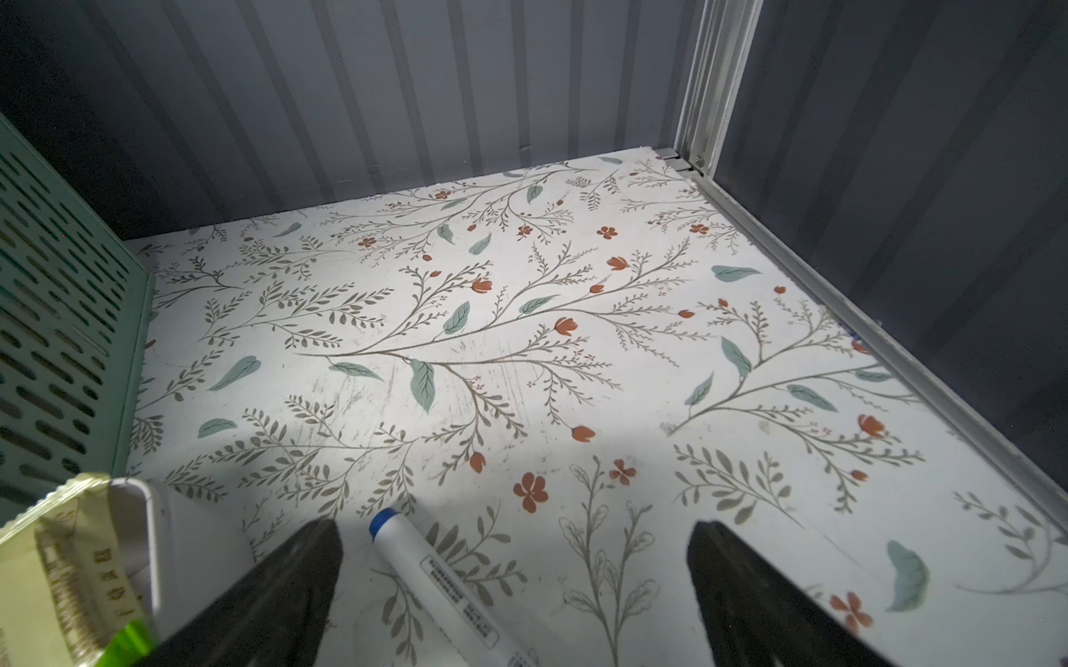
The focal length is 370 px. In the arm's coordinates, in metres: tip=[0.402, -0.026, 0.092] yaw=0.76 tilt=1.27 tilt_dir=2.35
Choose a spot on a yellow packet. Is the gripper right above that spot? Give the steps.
Yellow packet: pixel (75, 543)
Spot straight below the gripper: (534, 616)
Error right in the picture ~ -0.147 m
Error up in the picture ~ 0.008 m
Picture right, in the arm's axes = (cos(yaw), sin(yaw)) = (cos(0.76), sin(0.76)) = (0.725, 0.689)
Picture up, in the arm's axes = (-sin(yaw), cos(yaw)) = (-0.689, 0.725)
Move = error right * picture right + error up * picture up = -0.147 * (0.725, 0.689) + 0.008 * (-0.689, 0.725) = (-0.112, -0.095) m
Goal = tip + move = (0.402, -0.026) + (-0.112, -0.095) = (0.290, -0.121) m
Distance to move = sqrt((-0.112)**2 + (-0.095)**2) = 0.147 m
Lined up (within 0.02 m)? 0.147 >= 0.02, so no
